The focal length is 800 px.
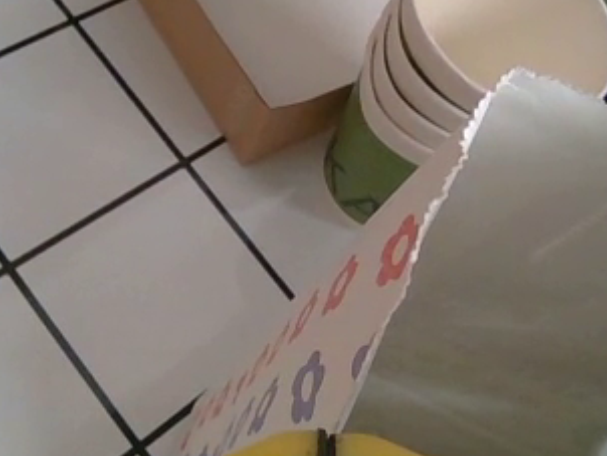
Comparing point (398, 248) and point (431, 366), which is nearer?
point (398, 248)

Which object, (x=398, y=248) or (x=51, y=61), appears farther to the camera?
(x=51, y=61)

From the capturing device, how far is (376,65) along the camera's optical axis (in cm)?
32.1

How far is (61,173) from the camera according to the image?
0.39 m

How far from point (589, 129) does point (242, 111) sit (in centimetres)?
27.2

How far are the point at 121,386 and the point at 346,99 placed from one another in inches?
6.89

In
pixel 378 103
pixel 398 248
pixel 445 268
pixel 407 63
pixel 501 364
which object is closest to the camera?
pixel 398 248

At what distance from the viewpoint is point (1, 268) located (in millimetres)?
362

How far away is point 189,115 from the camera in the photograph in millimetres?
418

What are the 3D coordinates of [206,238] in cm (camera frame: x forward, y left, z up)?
(39.5, 4.8, -0.5)

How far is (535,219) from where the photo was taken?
0.16 metres

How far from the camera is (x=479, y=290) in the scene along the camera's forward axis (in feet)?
0.61

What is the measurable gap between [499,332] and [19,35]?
31.2 cm

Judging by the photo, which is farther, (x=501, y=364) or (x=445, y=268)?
(x=501, y=364)

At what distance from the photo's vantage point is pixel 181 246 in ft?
1.28

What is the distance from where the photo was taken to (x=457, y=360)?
0.22 metres

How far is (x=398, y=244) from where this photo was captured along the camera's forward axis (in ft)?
0.40

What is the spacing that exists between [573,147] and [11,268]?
11.45 inches

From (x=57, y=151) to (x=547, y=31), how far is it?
9.31 inches

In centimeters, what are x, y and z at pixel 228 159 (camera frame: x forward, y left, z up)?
(41.4, 3.9, 3.6)

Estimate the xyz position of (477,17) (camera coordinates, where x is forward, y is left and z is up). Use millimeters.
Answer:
(343, -76, 93)

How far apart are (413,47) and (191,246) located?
157mm

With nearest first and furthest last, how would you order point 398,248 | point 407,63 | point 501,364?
point 398,248
point 501,364
point 407,63
